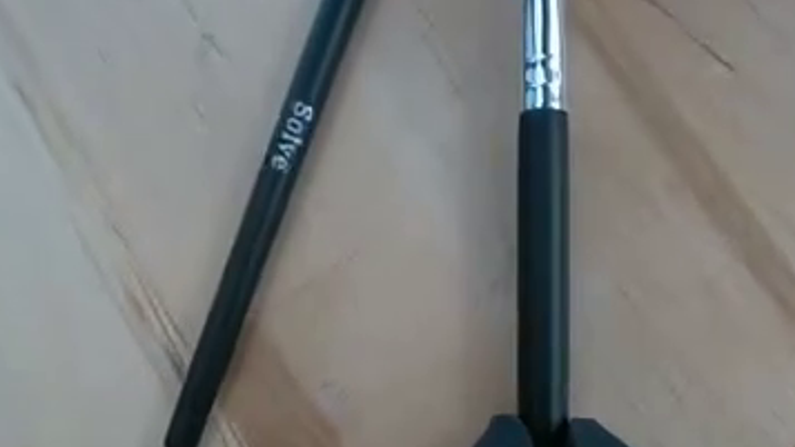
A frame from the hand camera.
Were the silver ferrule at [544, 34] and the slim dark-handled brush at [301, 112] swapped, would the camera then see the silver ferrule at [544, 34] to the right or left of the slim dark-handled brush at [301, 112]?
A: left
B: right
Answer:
A
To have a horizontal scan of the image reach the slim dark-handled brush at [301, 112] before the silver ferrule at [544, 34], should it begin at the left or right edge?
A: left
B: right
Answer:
A
